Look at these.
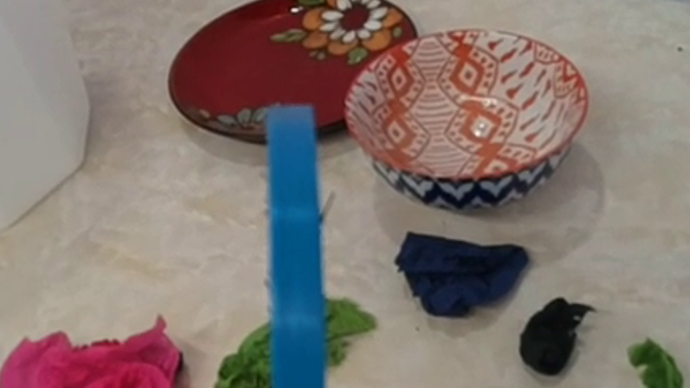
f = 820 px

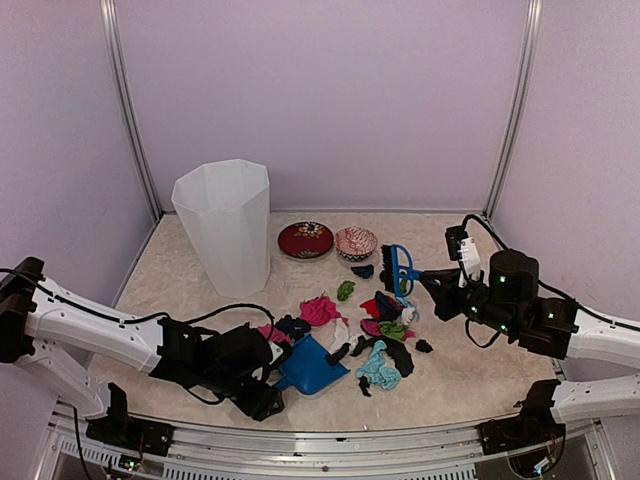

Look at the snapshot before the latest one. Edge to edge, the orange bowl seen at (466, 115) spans 11.4 centimetres.
